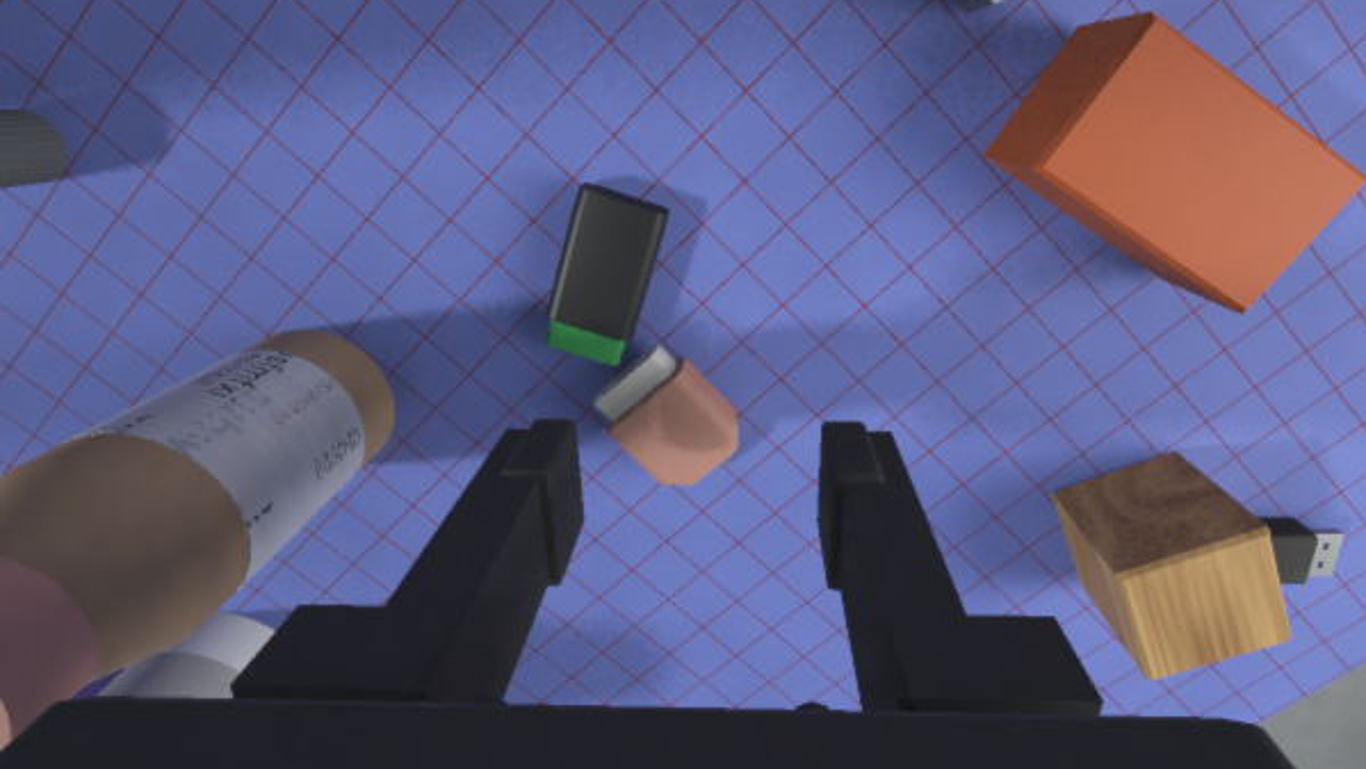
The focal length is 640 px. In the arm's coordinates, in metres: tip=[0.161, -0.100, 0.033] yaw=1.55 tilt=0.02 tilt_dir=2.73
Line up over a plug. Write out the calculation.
Plug: pixel (669, 418)
Spot straight below the gripper: (705, 415)
Gap right in the image ≈ -0.009 m
Gap up in the image ≈ 0.000 m
Image right, in the arm's axes = (cos(yaw), sin(yaw)) = (cos(1.55), sin(1.55)) = (0.021, 1.000)
Image up, in the arm's axes = (-sin(yaw), cos(yaw)) = (-1.000, 0.021)
Move = gap right × image right + gap up × image up = -0.009 × (0.021, 1.000) + 0.000 × (-1.000, 0.021) = (0.000, -0.009) m
Goal = tip + move = (0.161, -0.100) + (0.000, -0.009) = (0.161, -0.109) m
Length of the move = √(0.000² + (-0.009)²) = 0.009 m
Lined up to begin with (within 0.02 m)? 0.009 < 0.02, so yes
